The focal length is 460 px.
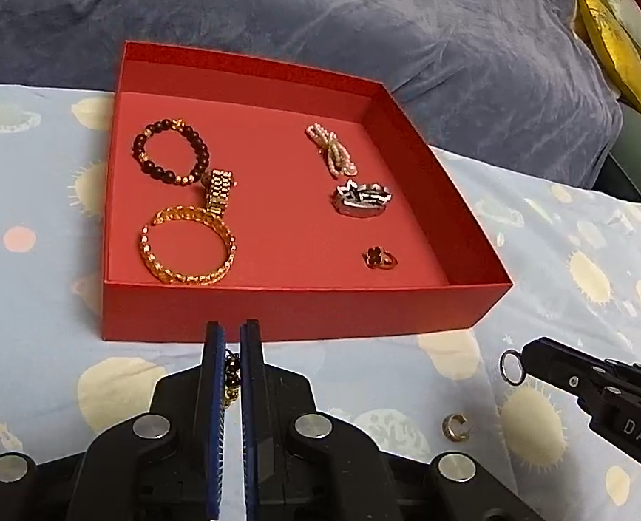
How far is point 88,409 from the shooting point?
0.18 meters

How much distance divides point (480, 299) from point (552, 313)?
5.06 inches

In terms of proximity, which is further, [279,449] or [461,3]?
[461,3]

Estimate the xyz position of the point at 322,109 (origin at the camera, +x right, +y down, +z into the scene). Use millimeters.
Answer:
(5, -141, 414)

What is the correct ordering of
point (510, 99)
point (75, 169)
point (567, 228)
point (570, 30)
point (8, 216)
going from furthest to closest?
1. point (570, 30)
2. point (510, 99)
3. point (567, 228)
4. point (75, 169)
5. point (8, 216)

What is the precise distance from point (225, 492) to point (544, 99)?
1.12 metres

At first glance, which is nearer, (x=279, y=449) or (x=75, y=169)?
(x=279, y=449)

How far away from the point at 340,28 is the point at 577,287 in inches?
24.27

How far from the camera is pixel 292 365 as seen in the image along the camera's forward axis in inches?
9.40

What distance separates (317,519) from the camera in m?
0.07

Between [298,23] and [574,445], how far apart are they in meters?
0.76

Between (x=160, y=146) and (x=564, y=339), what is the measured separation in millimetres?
357

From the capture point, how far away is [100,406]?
184 millimetres

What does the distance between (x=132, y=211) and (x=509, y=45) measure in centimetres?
105.6

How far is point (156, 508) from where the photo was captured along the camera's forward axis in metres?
0.07

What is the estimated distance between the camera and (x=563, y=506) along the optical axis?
238mm

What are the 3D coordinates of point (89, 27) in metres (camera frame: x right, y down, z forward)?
(-0.383, -0.398, 0.635)

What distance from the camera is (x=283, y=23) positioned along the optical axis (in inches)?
28.92

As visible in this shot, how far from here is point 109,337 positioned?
0.20 meters

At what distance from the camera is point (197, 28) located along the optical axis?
2.283ft

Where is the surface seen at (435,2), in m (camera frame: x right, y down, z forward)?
(0.307, -0.613, 0.970)

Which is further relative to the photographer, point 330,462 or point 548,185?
point 548,185

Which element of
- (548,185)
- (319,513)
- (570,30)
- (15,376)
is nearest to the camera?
(319,513)
